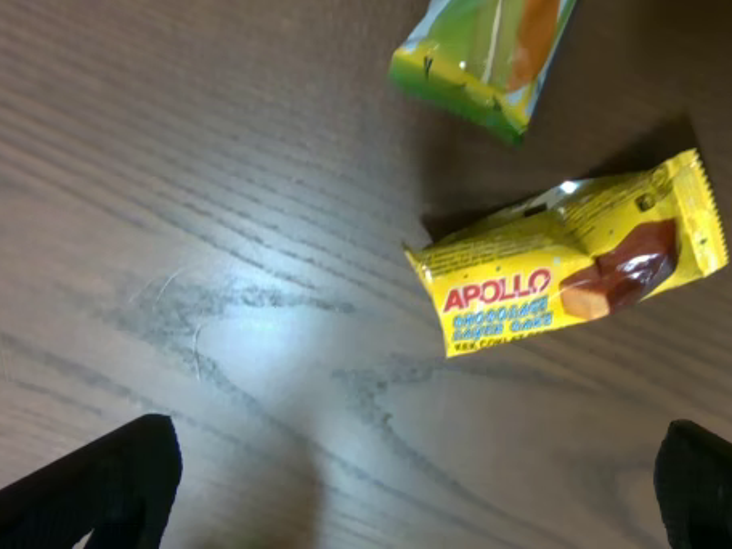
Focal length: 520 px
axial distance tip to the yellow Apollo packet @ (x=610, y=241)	3.8 in
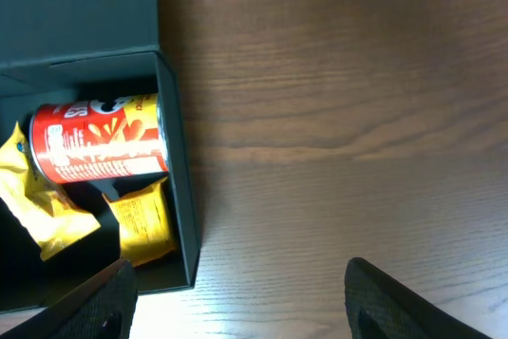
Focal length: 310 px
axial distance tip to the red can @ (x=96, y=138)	5.8 in
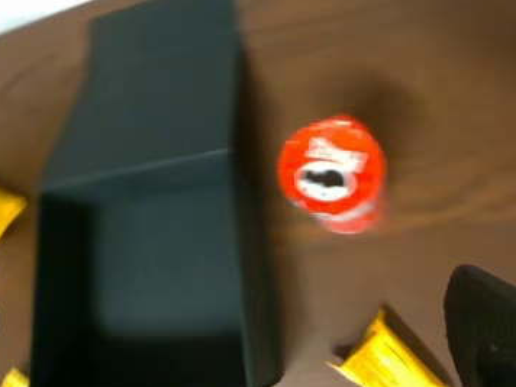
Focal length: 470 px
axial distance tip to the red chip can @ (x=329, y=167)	8.8 in
